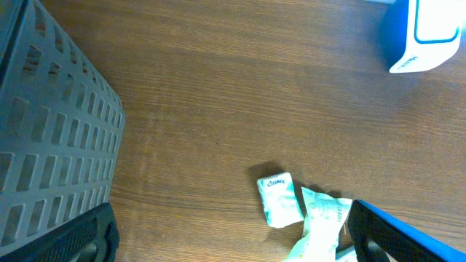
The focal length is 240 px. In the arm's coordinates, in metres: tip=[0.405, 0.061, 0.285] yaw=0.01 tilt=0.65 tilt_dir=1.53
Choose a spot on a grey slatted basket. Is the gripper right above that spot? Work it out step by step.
Grey slatted basket: pixel (50, 145)
Going straight down, the gripper lands at: (225, 186)
Gap right in the image ≈ -0.154 m
Gap up in the image ≈ 0.040 m
Image right, in the arm's axes = (cos(yaw), sin(yaw)) = (cos(0.01), sin(0.01)) = (1.000, 0.010)
Image up, in the arm's axes = (-sin(yaw), cos(yaw)) = (-0.010, 1.000)
Move = gap right * image right + gap up * image up = -0.154 * (1.000, 0.010) + 0.040 * (-0.010, 1.000) = (-0.154, 0.038) m
New position = tip + move = (0.405, 0.061) + (-0.154, 0.038) = (0.251, 0.099) m
Length of the move = sqrt((-0.154)^2 + 0.038^2) = 0.159 m
Lined up (within 0.02 m)? 0.159 >= 0.02, so no
